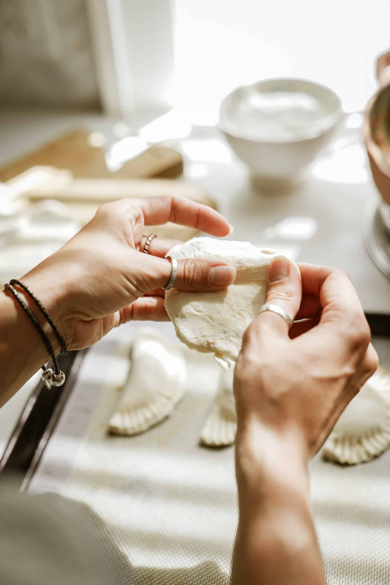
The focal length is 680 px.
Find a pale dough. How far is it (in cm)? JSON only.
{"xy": [222, 305], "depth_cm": 46.5}
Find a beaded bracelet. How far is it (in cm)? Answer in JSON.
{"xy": [47, 372], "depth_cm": 49.1}
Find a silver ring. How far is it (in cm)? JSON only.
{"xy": [277, 312], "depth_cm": 41.4}
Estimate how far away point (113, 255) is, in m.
0.459
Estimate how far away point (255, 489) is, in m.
0.357
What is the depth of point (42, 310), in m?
0.446
